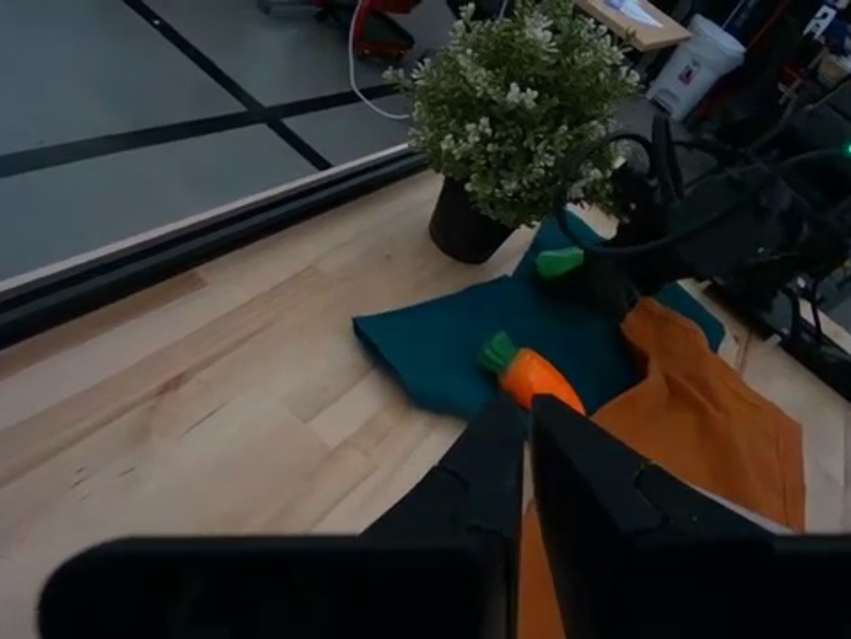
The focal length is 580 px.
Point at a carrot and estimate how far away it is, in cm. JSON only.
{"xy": [530, 378], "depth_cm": 40.9}
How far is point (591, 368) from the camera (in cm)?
49.4
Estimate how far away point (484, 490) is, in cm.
6.8
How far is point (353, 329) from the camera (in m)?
0.413
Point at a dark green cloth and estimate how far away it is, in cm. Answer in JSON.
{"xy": [424, 339], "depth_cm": 42.5}
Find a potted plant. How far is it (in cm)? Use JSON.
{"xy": [518, 91], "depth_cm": 37.3}
